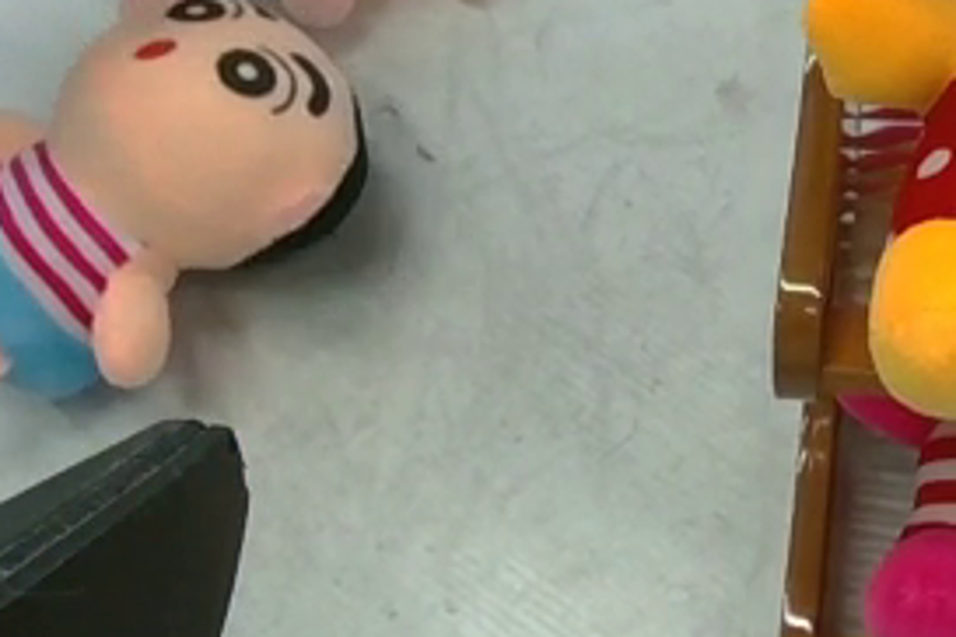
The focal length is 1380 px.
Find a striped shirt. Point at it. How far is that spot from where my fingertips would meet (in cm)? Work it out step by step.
Where the fingertips would meet: at (606, 431), depth ≈ 14.9 cm
Striped shirt: at (61, 246), depth ≈ 48.4 cm
Ahead = object depth - fingertip depth = 48.4 - 14.9 = 33.5 cm
Right of the fingertips ≈ -19.9 cm
Down from the fingertips ≈ -2.3 cm
Total distance = √(ahead² + right² + down²) = √(33.5² + (-19.9)² + (-2.3)²) = 39.0 cm
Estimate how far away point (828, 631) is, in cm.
42.4
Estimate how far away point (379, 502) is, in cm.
49.2
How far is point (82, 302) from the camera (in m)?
0.484
